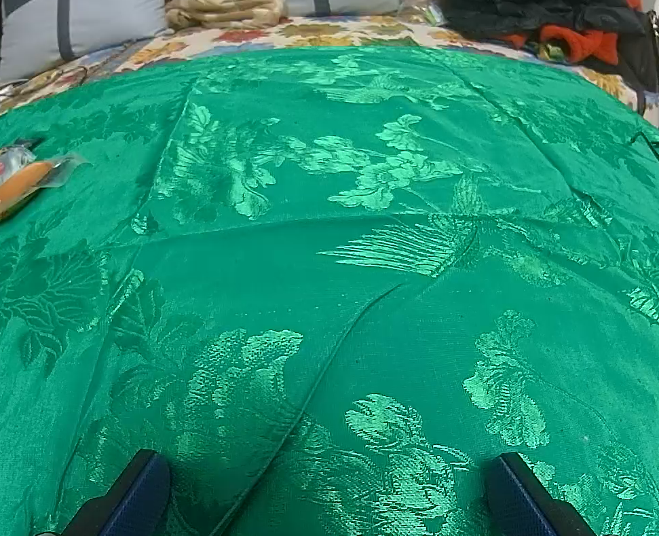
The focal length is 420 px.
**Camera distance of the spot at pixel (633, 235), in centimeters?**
19.8cm

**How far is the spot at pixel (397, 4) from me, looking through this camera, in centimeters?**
104.2cm

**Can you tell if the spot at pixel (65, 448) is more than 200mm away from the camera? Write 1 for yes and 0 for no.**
0

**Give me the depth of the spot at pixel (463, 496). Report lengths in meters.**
0.103m

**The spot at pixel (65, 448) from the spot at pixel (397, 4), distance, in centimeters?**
128.4cm

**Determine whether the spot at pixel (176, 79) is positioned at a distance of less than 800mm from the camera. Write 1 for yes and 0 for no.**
1

